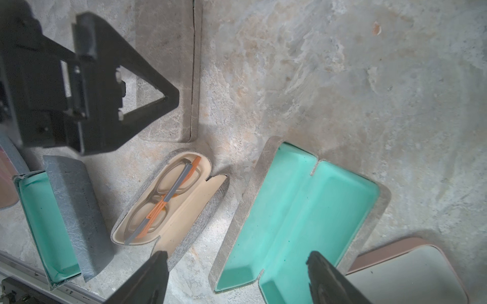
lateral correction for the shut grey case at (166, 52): left
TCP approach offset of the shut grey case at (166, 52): 0.171 m
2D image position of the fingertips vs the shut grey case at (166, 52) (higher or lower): lower
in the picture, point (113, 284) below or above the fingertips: below
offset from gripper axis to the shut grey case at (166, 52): 0.087 m to the left / 0.102 m up
